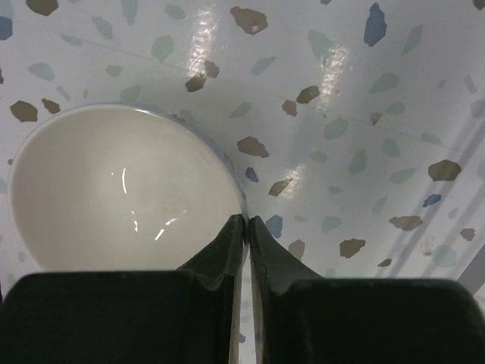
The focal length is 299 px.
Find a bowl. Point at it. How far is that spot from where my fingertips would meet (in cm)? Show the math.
Where the fingertips would meet: pixel (245, 222), depth ~ 14.9 cm
Bowl: pixel (114, 190), depth ~ 18.2 cm
Ahead = object depth - fingertip depth = 18.2 - 14.9 = 3.3 cm
Right of the fingertips ~ -8.0 cm
Down from the fingertips ~ -1.5 cm
Distance = sqrt(ahead**2 + right**2 + down**2) = sqrt(3.3**2 + (-8.0)**2 + (-1.5)**2) = 8.8 cm
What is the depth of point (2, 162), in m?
0.216
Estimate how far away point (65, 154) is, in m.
0.150
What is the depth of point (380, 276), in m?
0.221
